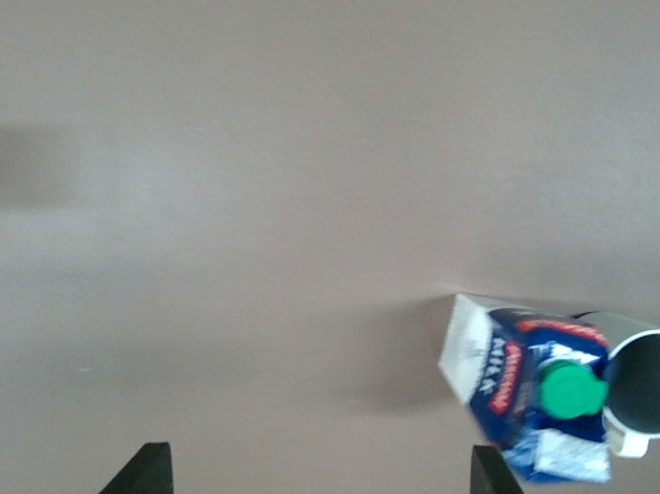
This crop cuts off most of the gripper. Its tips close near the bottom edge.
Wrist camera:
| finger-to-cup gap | 37.3cm |
